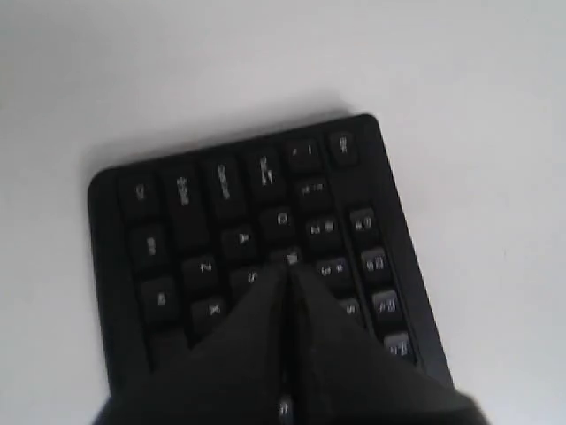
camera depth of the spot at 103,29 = 22.6 cm
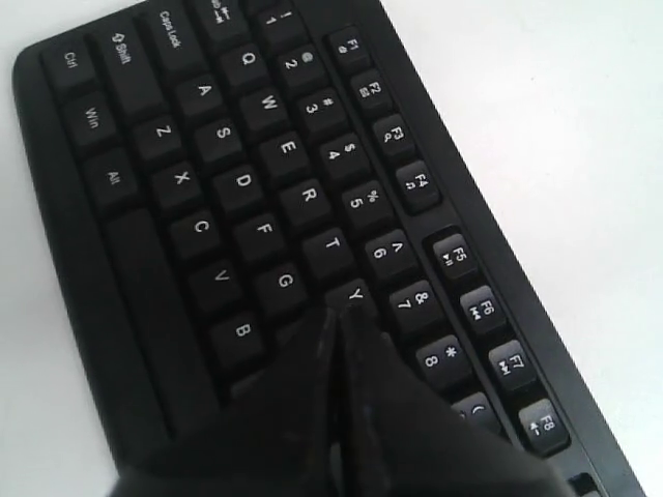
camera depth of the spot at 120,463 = 16.2 cm
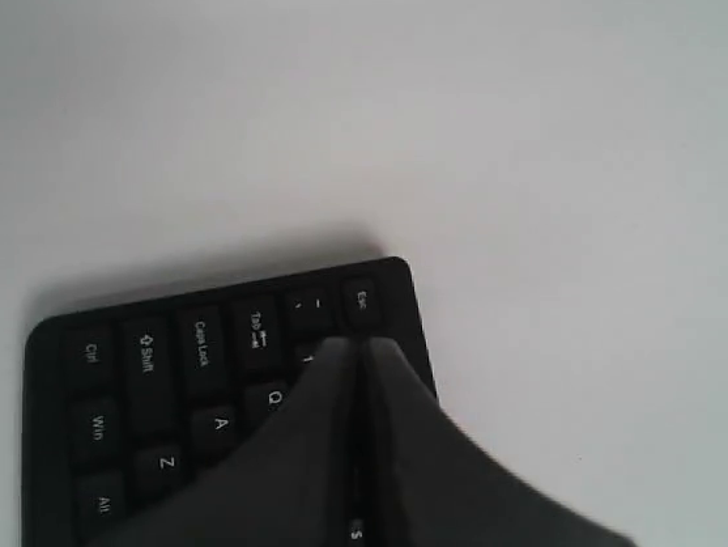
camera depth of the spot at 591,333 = 25.4 cm
